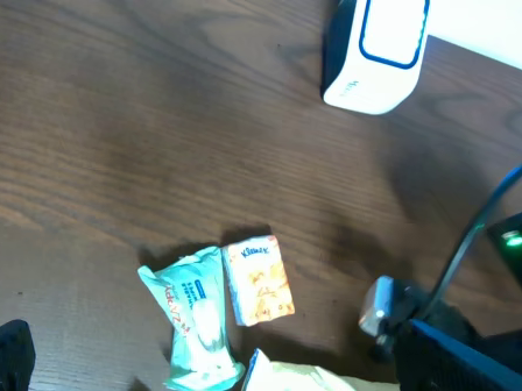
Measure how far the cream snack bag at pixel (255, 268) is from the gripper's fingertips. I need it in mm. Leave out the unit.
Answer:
247
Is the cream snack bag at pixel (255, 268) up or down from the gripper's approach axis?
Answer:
down
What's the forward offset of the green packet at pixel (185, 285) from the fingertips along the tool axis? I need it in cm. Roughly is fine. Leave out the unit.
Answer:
19
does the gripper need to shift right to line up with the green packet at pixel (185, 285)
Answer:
no
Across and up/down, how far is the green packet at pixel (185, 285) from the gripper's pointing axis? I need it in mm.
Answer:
20 left, 123 down
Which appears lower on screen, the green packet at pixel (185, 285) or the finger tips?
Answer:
the finger tips
